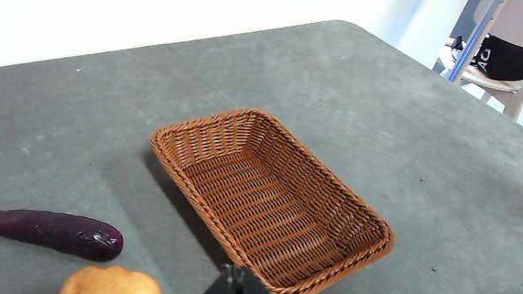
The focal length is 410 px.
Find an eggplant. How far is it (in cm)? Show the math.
Position in the image: (50, 232)
Edge pixels: (48, 247), (57, 213)
Apparent size = sqrt((57 - 48)**2 + (247 - 213)**2) = 35 px
Actual size ~ 3.9 cm
Distance = focal length * actual size / apparent size = 410 * 3.9 / 35 = 45.7 cm
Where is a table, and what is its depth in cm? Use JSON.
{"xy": [47, 122], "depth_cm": 62.9}
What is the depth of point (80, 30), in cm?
75.4
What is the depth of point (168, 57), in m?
0.84
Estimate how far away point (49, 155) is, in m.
0.58
